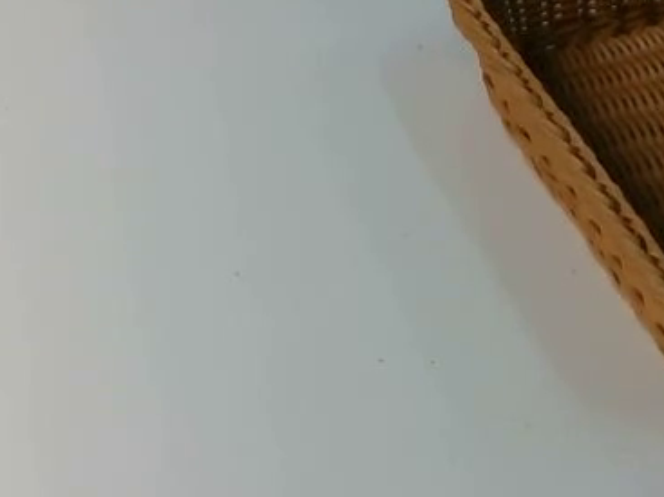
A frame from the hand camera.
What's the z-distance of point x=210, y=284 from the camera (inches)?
21.3 in
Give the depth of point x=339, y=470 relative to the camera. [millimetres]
461 mm
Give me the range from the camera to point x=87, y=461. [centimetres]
46.6 cm
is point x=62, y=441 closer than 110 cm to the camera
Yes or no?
Yes
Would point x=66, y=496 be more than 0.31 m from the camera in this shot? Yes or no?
Yes
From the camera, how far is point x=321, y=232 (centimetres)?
56.6 cm
